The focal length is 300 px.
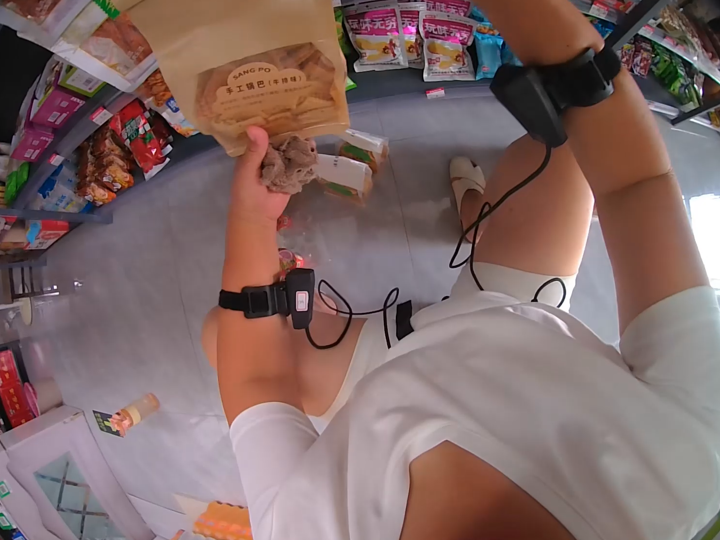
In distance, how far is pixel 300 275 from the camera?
1.109ft

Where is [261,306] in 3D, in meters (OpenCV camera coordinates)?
(-0.110, 0.040, 0.318)

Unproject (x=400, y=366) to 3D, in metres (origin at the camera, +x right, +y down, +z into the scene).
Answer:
(0.046, 0.107, 0.317)

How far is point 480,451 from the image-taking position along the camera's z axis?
6.88 inches

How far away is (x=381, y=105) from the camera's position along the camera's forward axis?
2.481 ft

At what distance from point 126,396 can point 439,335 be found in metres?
1.35

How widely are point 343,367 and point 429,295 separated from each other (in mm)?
428

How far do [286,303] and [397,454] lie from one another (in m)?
0.21

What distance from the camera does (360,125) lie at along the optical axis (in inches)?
32.16

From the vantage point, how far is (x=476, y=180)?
760 mm

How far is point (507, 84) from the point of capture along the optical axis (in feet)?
0.50

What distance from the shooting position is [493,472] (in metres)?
0.15

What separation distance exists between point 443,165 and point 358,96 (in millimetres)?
337

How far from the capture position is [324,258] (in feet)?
2.77

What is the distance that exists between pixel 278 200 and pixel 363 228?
53.3 cm

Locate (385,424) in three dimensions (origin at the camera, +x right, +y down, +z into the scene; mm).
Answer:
(24, 140, 244)

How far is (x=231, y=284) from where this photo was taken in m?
0.32
